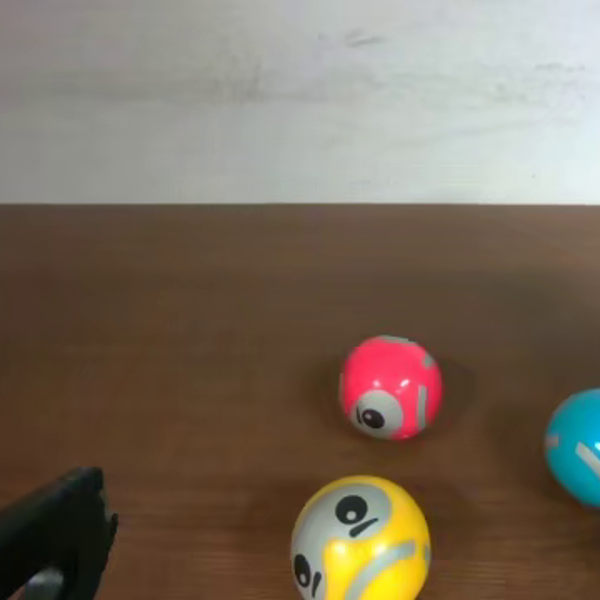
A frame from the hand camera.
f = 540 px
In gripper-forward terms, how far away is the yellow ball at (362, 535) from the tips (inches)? 2.9
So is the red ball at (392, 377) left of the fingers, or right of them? right
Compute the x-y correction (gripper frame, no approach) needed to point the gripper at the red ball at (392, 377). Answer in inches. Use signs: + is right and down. (0.4, 3.6)
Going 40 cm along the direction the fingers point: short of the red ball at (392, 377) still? No.
